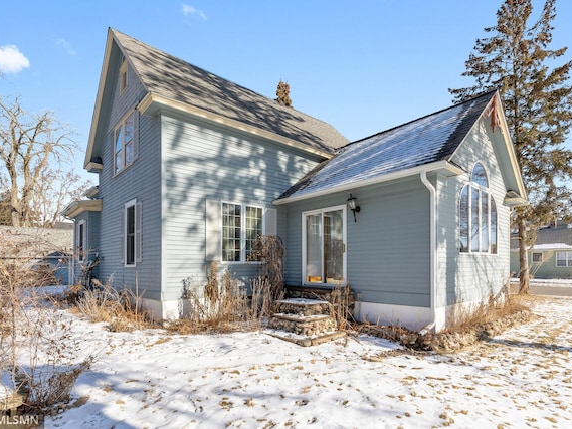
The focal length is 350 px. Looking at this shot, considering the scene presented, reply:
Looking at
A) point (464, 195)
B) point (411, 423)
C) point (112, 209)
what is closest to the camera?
point (411, 423)

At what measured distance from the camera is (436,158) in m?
6.62

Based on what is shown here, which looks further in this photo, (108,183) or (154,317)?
(108,183)

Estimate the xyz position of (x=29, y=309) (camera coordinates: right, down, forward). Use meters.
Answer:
(-2.84, 1.06, 3.92)

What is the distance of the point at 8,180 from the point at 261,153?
24036mm

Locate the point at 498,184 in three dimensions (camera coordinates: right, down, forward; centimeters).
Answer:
(601, -85, 964)

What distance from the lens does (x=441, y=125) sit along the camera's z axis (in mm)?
8466

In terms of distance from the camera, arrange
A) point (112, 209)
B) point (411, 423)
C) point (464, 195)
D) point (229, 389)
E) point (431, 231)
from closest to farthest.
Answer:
1. point (411, 423)
2. point (229, 389)
3. point (431, 231)
4. point (464, 195)
5. point (112, 209)

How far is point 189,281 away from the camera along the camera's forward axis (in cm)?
800

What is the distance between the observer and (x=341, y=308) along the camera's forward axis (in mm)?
7610

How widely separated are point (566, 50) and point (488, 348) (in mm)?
13895

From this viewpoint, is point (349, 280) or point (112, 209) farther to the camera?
point (112, 209)

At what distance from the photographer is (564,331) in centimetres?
752

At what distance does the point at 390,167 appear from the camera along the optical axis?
753cm

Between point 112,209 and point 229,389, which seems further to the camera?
point 112,209

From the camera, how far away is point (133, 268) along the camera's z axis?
9.13m

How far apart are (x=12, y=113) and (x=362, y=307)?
27570 mm

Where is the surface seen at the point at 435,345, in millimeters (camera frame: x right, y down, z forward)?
(2596, 2264, 5930)

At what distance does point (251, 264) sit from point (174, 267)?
2071 mm

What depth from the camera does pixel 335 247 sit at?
29.9 ft

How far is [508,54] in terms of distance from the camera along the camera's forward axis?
14215 mm

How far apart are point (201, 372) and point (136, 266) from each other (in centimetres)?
509

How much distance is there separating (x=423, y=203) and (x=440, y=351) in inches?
109
